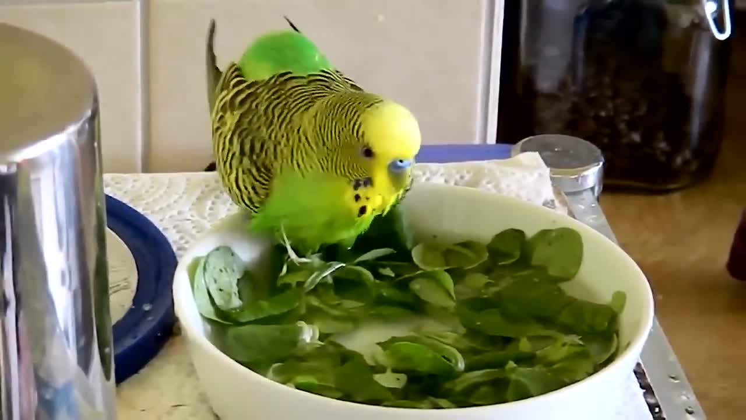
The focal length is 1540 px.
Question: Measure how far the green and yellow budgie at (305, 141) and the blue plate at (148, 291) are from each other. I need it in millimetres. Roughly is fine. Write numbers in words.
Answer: ninety-three millimetres

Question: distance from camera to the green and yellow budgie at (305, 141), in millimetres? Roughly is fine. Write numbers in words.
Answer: five hundred eighty-two millimetres

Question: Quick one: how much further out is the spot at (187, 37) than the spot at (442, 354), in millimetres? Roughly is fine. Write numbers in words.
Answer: two hundred fifty-seven millimetres

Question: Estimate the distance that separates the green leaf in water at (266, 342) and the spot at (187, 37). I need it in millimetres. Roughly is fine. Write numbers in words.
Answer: two hundred ninety millimetres

